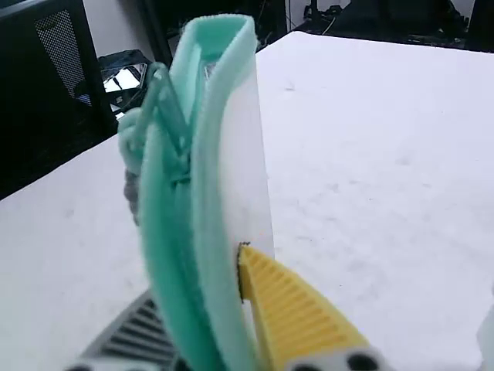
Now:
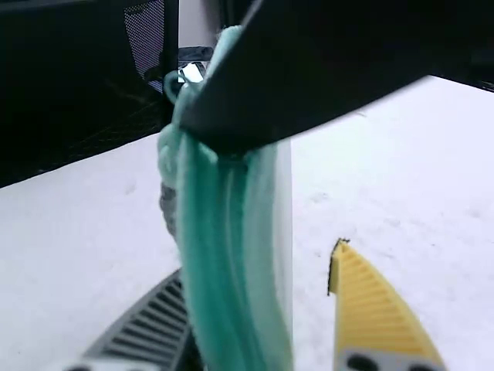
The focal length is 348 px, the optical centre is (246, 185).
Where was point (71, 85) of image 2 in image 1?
out of view
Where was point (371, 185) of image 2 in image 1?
[308, 154]
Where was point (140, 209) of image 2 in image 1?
[83, 227]
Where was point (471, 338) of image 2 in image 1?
[416, 278]
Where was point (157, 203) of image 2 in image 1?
[100, 217]
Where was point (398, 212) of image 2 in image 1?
[336, 174]
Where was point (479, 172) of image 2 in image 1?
[404, 121]
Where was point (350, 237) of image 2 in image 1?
[295, 208]
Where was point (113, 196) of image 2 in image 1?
[52, 220]
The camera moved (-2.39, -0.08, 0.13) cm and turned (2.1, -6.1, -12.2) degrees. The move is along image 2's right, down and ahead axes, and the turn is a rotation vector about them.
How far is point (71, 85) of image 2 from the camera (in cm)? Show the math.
Match in image 1: out of view, so can't triangulate
Depth by eye ~ 61.0 cm
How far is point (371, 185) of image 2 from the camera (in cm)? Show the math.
Match in image 1: (308, 154)
Lens distortion: small
With the camera's turn undone = (308, 154) rotated by (-2.1, 6.1, 12.2) degrees = (351, 184)
Disparity in x = 351 - 371 = -20 px
Pixels from centre = 351 - 246 = 105 px
Depth = (focal length * move right - pixels from centre * move ahead) / disparity = (348 * (-2.39) - 105 * 0.13) / (-20) = (-831.72 - 13.65) / (-20) = -845.37 / (-20) = 42.3 cm
